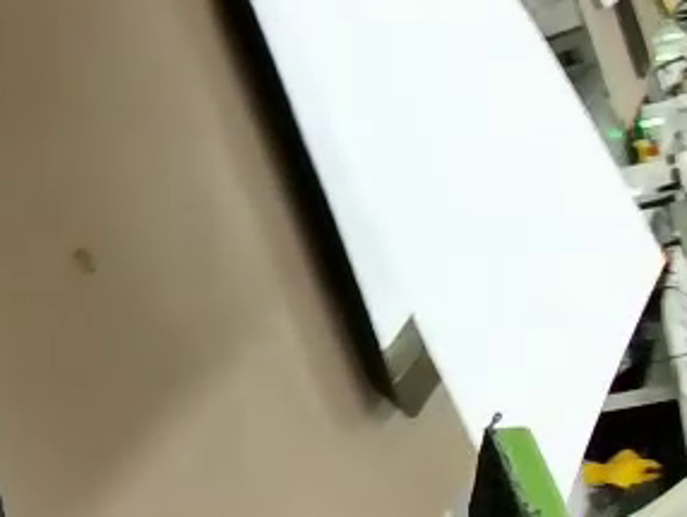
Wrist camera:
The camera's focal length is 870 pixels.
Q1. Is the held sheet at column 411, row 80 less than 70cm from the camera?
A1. yes

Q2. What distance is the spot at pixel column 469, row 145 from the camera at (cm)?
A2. 33.7cm

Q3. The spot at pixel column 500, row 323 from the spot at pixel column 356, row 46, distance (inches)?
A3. 4.5in

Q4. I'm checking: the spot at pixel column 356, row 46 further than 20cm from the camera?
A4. yes

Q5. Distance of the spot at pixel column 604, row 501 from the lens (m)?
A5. 2.492m

